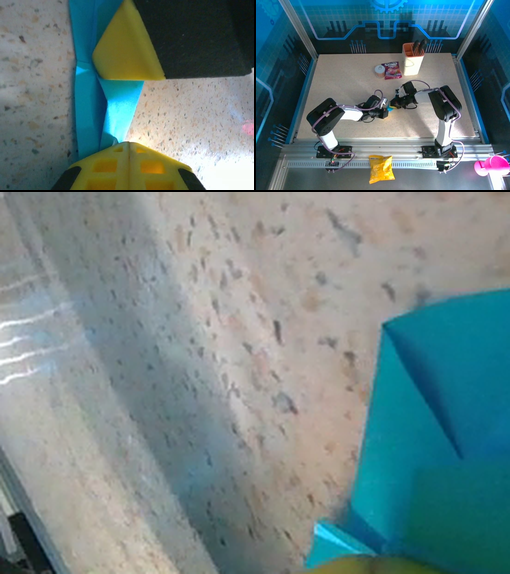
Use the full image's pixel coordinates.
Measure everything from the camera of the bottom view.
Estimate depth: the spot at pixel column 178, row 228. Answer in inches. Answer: ~4.9 inches
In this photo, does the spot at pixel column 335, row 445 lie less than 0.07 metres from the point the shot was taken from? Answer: nope
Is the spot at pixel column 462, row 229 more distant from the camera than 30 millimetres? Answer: yep
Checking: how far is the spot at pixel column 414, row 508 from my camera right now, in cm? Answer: ~8.4 centimetres
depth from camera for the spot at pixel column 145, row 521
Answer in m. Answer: ~0.220 metres
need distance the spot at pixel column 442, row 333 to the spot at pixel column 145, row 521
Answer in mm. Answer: ~164 millimetres
